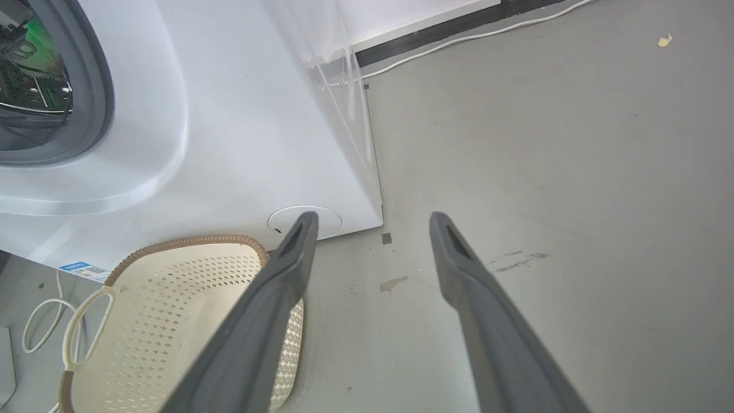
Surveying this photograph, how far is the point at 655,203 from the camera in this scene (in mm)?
390

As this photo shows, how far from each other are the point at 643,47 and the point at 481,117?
35.9 centimetres

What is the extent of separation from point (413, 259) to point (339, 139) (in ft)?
0.813

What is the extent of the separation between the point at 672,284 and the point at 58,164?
772mm

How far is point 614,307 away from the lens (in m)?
0.344

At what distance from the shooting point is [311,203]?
39.5 cm

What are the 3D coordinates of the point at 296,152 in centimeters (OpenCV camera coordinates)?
(-7.4, -5.7, 31.3)

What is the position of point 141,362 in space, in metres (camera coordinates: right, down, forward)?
(-0.355, 0.255, 0.436)

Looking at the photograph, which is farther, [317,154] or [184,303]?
[184,303]

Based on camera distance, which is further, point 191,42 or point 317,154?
point 317,154

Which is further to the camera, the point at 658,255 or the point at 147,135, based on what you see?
the point at 658,255

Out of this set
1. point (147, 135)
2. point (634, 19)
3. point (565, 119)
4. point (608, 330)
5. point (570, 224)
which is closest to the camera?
point (147, 135)

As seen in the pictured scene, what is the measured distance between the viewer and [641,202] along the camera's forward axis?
1.305ft

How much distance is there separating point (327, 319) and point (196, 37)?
398 mm

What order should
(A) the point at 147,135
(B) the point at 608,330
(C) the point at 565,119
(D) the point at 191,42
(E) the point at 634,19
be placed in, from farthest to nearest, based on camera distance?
(E) the point at 634,19 > (C) the point at 565,119 > (B) the point at 608,330 > (A) the point at 147,135 > (D) the point at 191,42

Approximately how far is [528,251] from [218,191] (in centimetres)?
44.1

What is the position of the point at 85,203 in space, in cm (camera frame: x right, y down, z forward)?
(-38.1, -0.1, 37.3)

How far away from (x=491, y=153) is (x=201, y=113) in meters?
0.468

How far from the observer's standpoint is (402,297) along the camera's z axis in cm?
43.3

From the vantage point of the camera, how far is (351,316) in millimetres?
440

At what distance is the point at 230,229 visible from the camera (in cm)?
43.3

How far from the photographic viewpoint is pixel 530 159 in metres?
0.490

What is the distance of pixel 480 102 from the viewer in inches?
23.34
